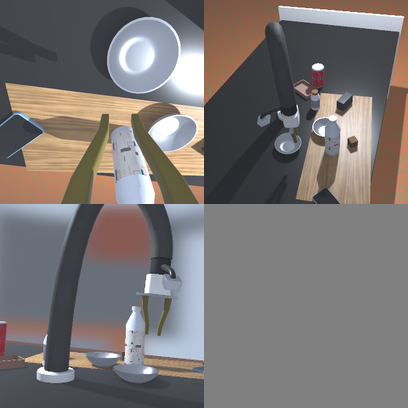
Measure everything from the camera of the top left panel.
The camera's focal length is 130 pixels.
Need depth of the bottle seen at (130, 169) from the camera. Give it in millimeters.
213 mm
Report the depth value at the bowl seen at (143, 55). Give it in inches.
8.6 in
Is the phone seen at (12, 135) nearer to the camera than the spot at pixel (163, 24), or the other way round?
the spot at pixel (163, 24)
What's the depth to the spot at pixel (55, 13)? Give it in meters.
0.194 m
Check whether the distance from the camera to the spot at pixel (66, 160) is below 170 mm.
no
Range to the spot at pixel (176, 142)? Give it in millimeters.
308 mm
